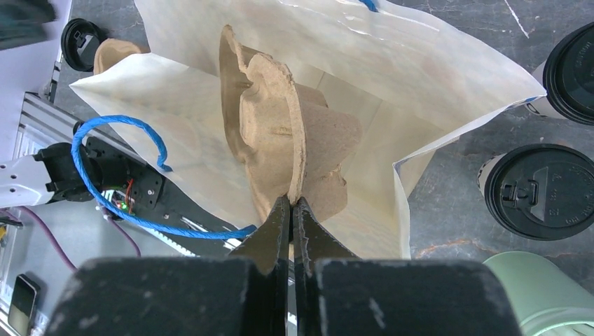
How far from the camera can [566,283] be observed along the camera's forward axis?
294 mm

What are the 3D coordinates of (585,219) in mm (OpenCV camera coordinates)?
(251, 44, 261)

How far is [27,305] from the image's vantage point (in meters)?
0.69

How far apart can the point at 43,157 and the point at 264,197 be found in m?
0.43

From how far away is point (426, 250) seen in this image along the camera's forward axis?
41.6cm

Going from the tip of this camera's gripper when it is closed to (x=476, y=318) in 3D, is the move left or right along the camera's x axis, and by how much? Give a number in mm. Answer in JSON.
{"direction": "right", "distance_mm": 20}

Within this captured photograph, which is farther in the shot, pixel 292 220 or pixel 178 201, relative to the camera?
pixel 178 201

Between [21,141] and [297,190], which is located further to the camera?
[21,141]

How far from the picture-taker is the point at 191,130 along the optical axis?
0.886 ft

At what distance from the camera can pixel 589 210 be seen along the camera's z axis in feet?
0.85

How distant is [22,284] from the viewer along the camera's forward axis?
0.70 metres

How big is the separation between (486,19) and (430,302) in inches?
17.75

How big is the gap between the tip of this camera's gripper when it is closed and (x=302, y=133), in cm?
4.2

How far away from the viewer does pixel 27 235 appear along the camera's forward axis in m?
0.69

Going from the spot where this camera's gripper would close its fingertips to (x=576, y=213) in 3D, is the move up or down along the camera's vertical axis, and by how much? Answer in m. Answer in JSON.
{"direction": "down", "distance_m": 0.022}

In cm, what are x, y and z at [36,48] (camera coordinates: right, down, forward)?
(-54.6, -25.4, 63.3)

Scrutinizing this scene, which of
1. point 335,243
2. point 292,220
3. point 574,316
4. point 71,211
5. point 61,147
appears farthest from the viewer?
point 71,211

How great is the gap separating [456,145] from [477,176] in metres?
0.05

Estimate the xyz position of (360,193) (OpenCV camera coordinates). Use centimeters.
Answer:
(9.4, 3.6, 43.9)

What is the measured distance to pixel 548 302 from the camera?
0.877 ft

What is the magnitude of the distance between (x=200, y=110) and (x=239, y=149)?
0.07 metres

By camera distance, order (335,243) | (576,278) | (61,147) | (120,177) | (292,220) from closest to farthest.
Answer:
(335,243) → (292,220) → (576,278) → (61,147) → (120,177)

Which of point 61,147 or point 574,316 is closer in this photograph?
point 574,316

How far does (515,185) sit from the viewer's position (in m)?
0.27

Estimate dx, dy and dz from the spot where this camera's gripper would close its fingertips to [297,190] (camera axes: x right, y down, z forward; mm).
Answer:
(2, -7, -19)

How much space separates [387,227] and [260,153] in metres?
0.28

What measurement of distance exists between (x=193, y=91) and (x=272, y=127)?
0.378 feet
